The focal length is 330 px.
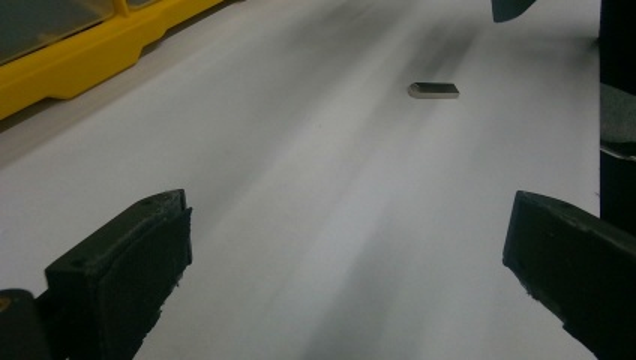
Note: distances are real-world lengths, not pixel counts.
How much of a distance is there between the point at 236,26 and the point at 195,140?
0.410ft

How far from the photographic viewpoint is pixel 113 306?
60 millimetres

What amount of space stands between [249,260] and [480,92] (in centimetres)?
21.2

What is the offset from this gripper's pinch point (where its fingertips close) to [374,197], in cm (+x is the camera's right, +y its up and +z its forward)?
(2.2, -0.2, 6.8)

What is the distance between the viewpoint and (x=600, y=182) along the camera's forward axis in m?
0.208

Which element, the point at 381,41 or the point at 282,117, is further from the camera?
the point at 381,41

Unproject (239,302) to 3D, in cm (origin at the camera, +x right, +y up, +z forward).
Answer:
(-3.4, -5.3, 14.1)

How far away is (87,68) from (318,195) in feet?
0.522

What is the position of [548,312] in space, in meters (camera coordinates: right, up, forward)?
(0.110, -0.063, 0.154)

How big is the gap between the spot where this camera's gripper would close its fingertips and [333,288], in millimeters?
55

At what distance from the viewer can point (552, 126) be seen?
0.236 meters

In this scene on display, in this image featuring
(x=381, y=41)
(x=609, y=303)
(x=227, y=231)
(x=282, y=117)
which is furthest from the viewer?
(x=381, y=41)

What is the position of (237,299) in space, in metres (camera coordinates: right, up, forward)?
(-0.035, -0.052, 0.142)

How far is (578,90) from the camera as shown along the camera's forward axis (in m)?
0.266

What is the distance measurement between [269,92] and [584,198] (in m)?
0.211

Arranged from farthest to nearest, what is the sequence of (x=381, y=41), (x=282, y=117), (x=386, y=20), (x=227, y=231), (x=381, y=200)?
(x=386, y=20) > (x=381, y=41) > (x=282, y=117) > (x=381, y=200) > (x=227, y=231)

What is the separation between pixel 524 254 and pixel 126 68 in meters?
0.246

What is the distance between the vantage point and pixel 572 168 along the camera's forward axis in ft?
0.698

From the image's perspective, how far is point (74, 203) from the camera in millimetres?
158

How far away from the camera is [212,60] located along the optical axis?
0.769 ft

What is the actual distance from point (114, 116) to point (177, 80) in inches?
1.85

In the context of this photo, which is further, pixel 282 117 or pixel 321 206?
pixel 282 117

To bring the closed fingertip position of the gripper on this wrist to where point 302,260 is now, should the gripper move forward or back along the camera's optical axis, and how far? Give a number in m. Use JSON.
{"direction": "forward", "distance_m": 0.042}

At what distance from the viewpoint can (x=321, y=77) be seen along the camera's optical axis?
0.779 feet

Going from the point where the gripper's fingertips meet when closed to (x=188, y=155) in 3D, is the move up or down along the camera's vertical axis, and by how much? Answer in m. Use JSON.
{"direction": "up", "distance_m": 0.022}

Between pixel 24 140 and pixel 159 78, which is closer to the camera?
pixel 24 140

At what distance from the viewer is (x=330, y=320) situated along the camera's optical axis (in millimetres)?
141
